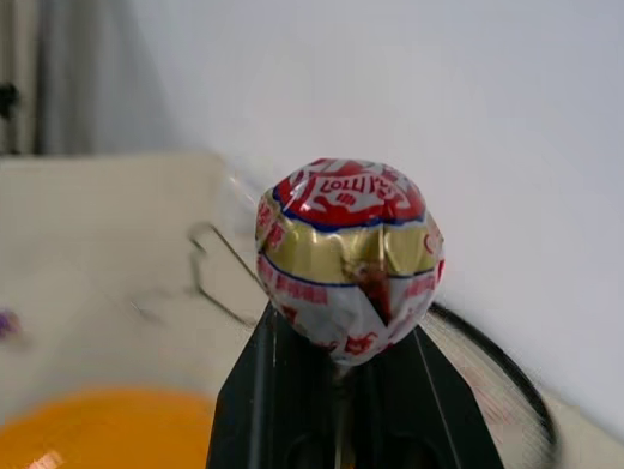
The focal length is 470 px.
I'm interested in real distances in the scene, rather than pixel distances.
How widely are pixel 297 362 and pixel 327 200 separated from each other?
0.073ft

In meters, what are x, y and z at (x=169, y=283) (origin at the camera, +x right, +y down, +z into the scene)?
(-0.179, 0.062, 0.589)

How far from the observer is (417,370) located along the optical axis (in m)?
0.07

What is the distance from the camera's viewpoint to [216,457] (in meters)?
0.06

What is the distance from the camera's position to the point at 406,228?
0.06 m

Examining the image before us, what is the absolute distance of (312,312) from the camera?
6.3 centimetres

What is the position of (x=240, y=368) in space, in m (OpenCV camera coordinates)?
(-0.010, 0.019, 0.066)

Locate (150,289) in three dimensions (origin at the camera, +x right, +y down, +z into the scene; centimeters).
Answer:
(-19.7, 6.7, 57.2)

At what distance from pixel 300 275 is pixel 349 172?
1.7 centimetres

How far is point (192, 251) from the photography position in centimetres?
65.6

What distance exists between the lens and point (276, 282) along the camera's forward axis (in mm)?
64

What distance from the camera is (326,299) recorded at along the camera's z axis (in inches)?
2.41

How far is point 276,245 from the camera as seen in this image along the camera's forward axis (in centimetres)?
6.4

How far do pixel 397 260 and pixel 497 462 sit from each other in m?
0.03

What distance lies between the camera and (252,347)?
0.228 ft

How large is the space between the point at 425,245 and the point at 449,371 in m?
0.02

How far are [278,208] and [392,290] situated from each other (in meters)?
0.02
